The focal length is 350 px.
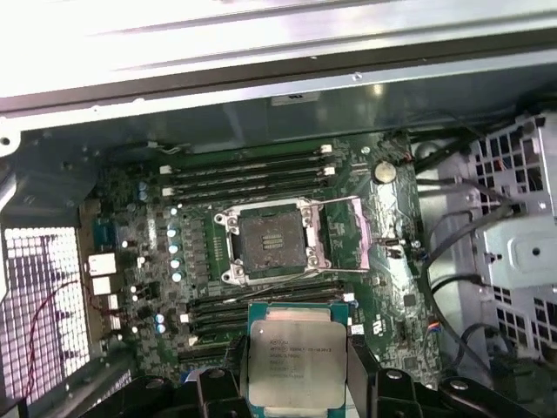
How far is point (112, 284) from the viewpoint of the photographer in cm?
30.2

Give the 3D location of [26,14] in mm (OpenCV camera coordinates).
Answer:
(-258, -205, 351)

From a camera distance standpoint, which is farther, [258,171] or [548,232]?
[258,171]

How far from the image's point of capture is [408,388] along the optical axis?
101 millimetres

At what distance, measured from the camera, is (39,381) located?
0.735 ft

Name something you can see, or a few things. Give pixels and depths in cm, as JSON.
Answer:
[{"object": "socket", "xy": [271, 243], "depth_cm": 32.4}, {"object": "cpu", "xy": [296, 360], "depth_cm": 15.2}]

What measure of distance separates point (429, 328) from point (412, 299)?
0.03 m

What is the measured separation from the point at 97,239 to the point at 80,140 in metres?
0.10

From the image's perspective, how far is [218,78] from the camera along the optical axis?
0.583 ft

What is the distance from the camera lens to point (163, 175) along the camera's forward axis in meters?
0.32

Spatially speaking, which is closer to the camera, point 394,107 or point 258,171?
point 394,107

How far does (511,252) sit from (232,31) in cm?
32.2

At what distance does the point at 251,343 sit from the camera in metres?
0.15

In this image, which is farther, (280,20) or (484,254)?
(280,20)

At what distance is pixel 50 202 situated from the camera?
0.790ft

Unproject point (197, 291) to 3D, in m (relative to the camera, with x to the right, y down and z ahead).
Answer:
(-0.076, 0.073, 0.325)

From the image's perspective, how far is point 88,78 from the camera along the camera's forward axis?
0.35 m

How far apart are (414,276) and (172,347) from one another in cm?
23.8
